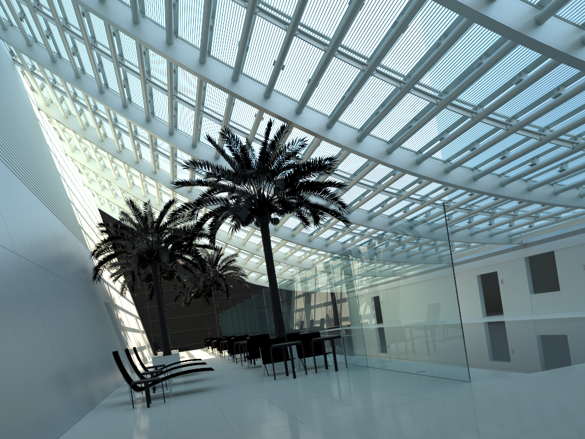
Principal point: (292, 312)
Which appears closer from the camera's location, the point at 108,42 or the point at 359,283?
the point at 359,283

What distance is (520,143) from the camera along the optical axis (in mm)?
13293

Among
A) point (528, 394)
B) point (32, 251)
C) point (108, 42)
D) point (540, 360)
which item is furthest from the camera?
point (108, 42)

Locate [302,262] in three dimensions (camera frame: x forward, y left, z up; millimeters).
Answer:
(32703, -656, 3291)

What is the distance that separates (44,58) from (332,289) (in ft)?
47.3

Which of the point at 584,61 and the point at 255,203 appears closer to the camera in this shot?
the point at 584,61

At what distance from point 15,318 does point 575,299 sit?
20.2m

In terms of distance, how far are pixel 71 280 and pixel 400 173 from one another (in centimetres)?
1045

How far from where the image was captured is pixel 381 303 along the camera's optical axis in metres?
9.85

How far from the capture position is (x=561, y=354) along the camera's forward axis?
8.97m

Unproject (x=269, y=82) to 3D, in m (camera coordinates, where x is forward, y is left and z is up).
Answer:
(12.99, 0.59, 5.99)

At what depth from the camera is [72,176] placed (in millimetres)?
28196

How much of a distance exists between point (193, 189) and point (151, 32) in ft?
40.2

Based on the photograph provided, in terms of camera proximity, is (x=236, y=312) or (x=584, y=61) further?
(x=236, y=312)

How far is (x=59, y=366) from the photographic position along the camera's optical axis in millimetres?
9201

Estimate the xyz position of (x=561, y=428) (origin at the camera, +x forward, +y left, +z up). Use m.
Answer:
(4.27, -2.31, -1.00)

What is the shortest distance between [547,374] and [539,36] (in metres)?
5.81

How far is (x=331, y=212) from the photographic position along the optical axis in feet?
47.9

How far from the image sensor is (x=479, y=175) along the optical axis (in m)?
14.9

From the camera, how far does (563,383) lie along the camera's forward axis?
616cm

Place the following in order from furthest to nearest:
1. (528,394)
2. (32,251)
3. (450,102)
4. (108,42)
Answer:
(108,42)
(450,102)
(32,251)
(528,394)

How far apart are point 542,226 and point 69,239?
18191mm

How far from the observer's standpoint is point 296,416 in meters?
6.51
